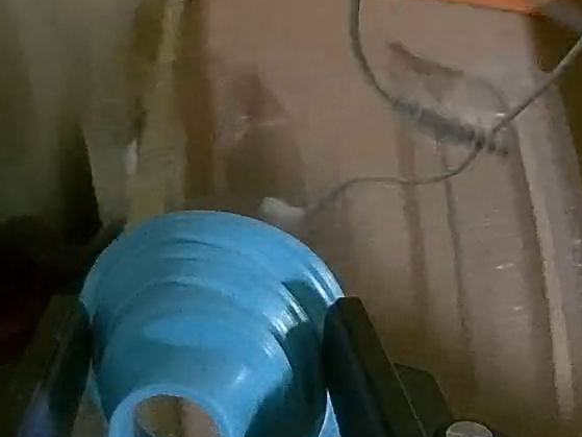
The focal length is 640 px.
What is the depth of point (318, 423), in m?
0.114
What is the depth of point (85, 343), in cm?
11.3
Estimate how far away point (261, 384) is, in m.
0.105
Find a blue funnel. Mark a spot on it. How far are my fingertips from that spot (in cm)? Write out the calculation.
Where the fingertips would meet: pixel (203, 330), depth ≈ 13.1 cm
Blue funnel: pixel (205, 310), depth ≈ 10.8 cm
Ahead = object depth − fingertip depth = 10.8 − 13.1 = -2.3 cm
Right of the fingertips ≈ 0.0 cm
Down from the fingertips ≈ -1.0 cm
Straight-line distance = √(ahead² + right² + down²) = √((-2.3)² + 0.0² + (-1.0)²) = 2.5 cm
